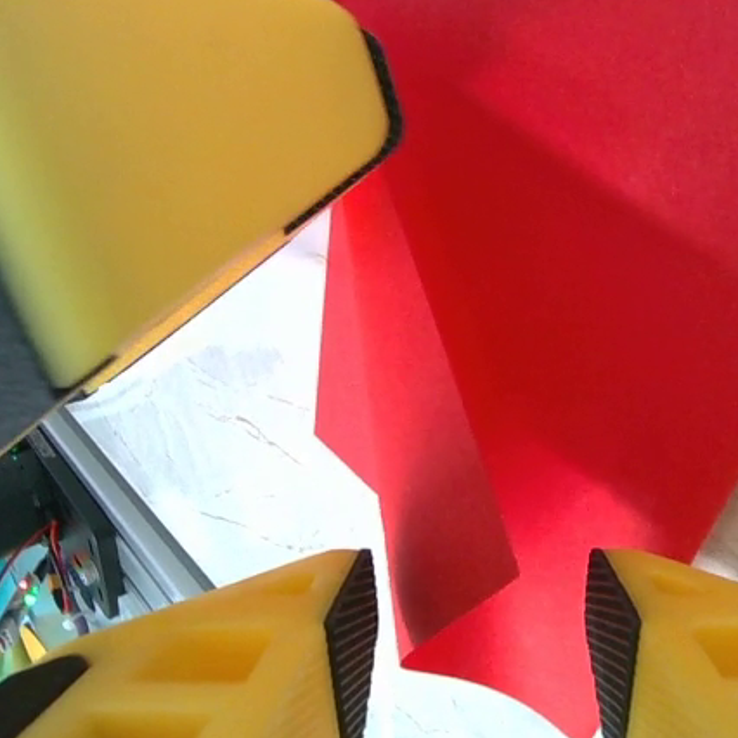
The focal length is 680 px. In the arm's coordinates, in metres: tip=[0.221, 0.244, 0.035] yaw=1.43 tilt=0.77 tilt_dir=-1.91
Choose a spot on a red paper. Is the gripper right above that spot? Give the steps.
Red paper: at (673, 111)
Spot straight below the gripper: (589, 505)
Gap right in the image ≈ 0.011 m
Gap up in the image ≈ 0.060 m
Image right, in the arm's axes = (cos(yaw), sin(yaw)) = (cos(1.43), sin(1.43)) = (0.140, 0.990)
Image up, in the arm's axes = (-sin(yaw), cos(yaw)) = (-0.990, 0.140)
Move = gap right · image right + gap up · image up = 0.011 · (0.140, 0.990) + 0.060 · (-0.990, 0.140) = (-0.058, 0.019) m
Goal = tip + move = (0.221, 0.244) + (-0.058, 0.019) = (0.163, 0.263) m
Distance to move = √((-0.058)² + 0.019²) = 0.061 m
Lined up (within 0.02 m)? 0.061 ≥ 0.02, so no
